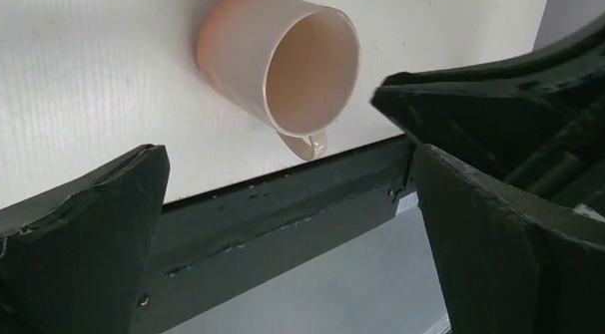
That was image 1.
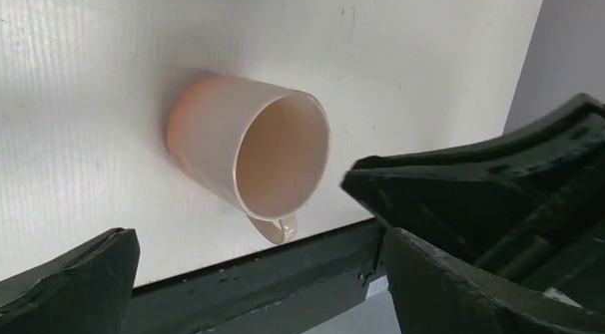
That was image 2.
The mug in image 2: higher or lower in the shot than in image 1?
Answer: lower
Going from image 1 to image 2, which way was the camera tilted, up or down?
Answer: up
